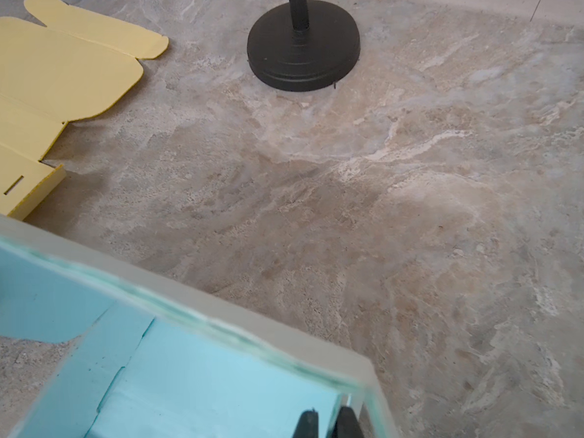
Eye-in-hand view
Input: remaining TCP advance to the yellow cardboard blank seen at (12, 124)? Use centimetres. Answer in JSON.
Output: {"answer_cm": 27}
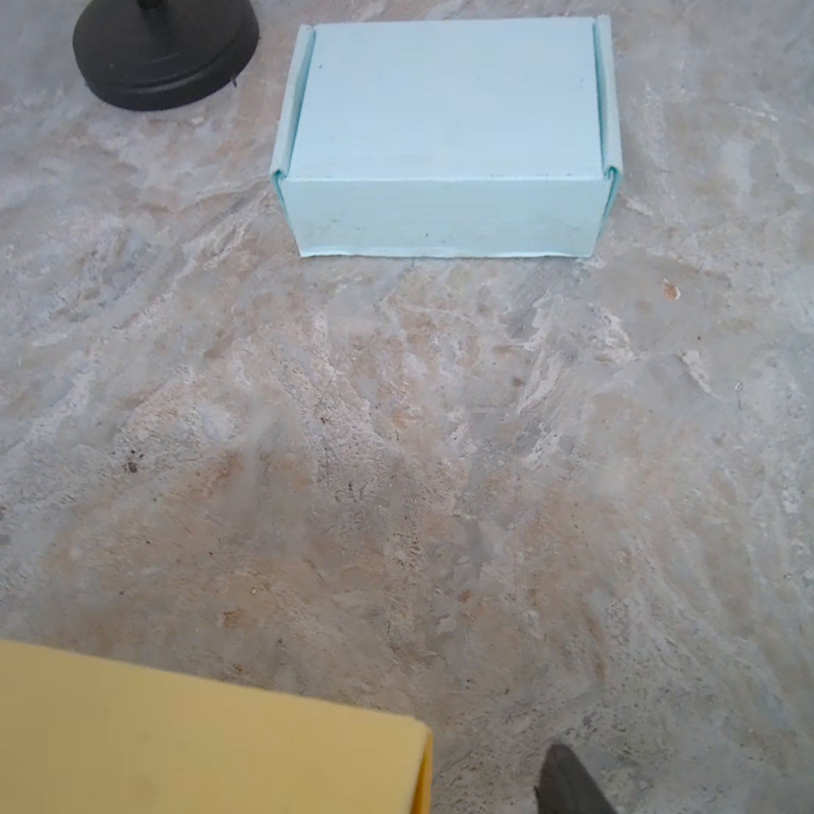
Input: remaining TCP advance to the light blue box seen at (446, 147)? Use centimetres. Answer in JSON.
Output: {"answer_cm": 22}
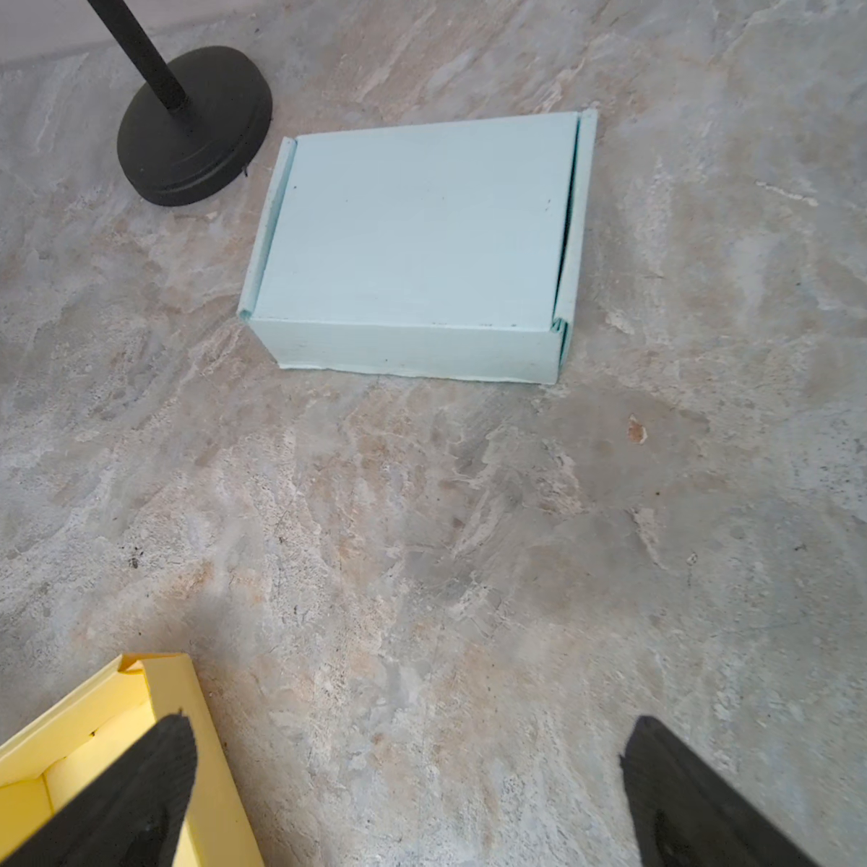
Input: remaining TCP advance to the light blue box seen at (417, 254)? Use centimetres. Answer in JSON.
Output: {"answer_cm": 18}
